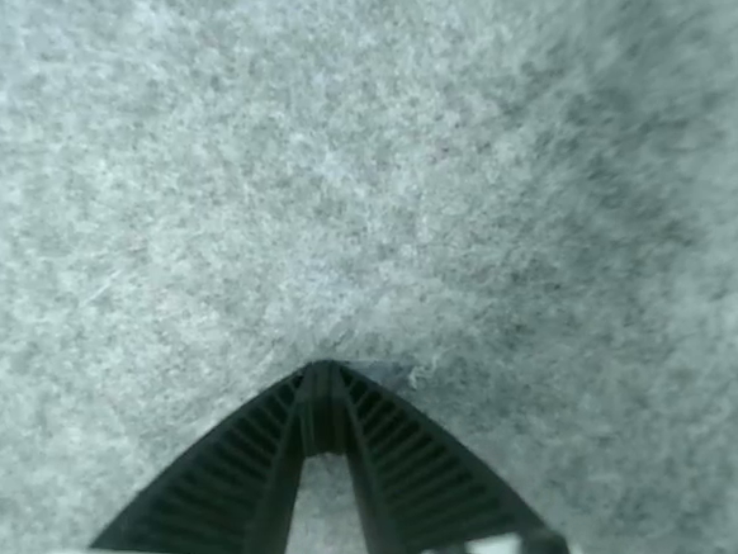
Which lies at a shorter distance from the camera: the point at (411, 378) or the point at (230, 479)?
point at (230, 479)
please estimate depth for the point at (537, 244)
Answer in cm. Number only.
13.7
What's the depth of the point at (510, 279) in this frame in cm? Number only.
13.8
What's the camera's distance to the point at (28, 135) in cm? Number only.
12.4
In this image, which is closer: the point at (681, 274) or the point at (150, 539)?
point at (150, 539)
What is the Euclidean distance between the point at (150, 539) and the point at (681, 274) in cm? Number only.
12.8
